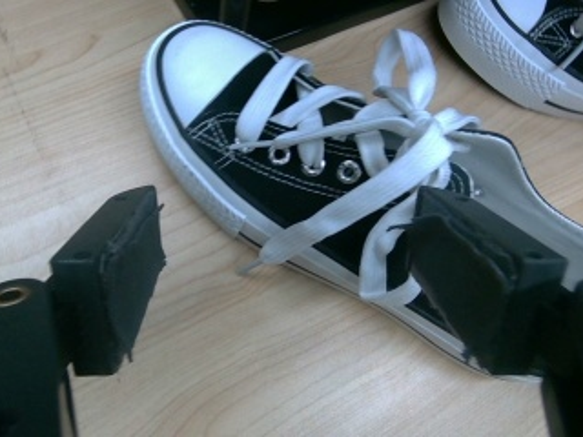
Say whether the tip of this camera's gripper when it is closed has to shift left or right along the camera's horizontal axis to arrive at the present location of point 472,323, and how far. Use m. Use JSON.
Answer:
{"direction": "right", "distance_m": 0.041}

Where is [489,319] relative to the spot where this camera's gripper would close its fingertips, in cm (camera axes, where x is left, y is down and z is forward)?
(-4.2, 2.4, -2.9)

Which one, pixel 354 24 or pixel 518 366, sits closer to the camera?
pixel 518 366

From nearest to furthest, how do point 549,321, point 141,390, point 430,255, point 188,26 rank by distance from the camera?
1. point 549,321
2. point 430,255
3. point 141,390
4. point 188,26

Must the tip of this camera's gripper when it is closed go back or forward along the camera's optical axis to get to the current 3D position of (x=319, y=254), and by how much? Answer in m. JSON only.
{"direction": "forward", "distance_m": 0.064}

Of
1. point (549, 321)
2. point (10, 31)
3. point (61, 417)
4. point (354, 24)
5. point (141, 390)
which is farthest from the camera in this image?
point (354, 24)

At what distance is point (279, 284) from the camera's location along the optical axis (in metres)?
0.199

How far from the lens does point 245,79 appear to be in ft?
0.600

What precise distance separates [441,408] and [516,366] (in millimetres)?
136

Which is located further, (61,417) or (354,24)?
(354,24)

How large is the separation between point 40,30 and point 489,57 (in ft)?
0.896

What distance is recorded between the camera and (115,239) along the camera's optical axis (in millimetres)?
75

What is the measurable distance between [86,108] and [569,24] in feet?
0.925

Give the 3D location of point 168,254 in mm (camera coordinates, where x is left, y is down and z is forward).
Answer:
(62, 18, 192)

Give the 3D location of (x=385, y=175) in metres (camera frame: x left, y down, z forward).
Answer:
(-0.031, -0.015, 0.138)

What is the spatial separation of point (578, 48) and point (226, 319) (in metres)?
0.252

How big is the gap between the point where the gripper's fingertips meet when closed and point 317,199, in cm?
6.5

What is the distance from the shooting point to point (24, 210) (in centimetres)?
18.4

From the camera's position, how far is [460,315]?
0.287 feet

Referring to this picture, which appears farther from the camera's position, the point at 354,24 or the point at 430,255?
the point at 354,24

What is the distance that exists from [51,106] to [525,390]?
0.948ft

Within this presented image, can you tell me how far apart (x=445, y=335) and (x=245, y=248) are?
0.103 m

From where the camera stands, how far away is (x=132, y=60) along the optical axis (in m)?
0.226

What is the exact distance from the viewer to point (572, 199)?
0.838ft

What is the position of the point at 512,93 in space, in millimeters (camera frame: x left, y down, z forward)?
(-143, -81, 269)

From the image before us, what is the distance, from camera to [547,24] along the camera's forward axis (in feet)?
0.805

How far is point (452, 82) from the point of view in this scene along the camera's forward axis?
10.62 inches
